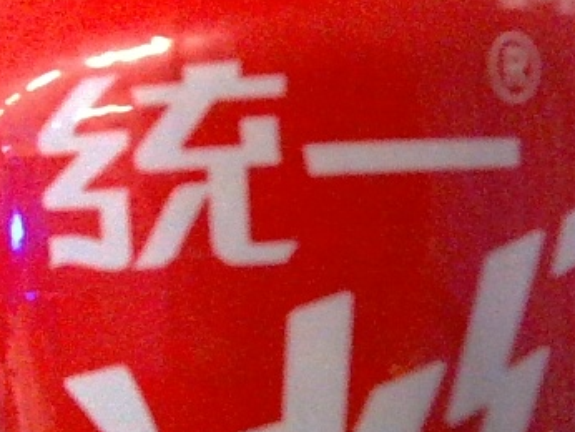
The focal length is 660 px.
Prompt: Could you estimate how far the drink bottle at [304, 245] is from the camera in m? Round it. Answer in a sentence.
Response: The drink bottle at [304, 245] is at a depth of 0.06 m.

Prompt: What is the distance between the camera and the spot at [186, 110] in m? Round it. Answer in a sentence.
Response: Relative to the camera, the spot at [186, 110] sits at a depth of 0.06 m.

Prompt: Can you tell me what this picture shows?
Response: It is a close-up of a shiny red surface, like a drink package or label, printed with large white Chinese characters and a registered trademark symbol.

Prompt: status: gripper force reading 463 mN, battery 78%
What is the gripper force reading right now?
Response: 463 mN

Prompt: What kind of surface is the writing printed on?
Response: A glossy, red, curved surface

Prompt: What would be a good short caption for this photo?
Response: White Chinese lettering on glossy red packaging

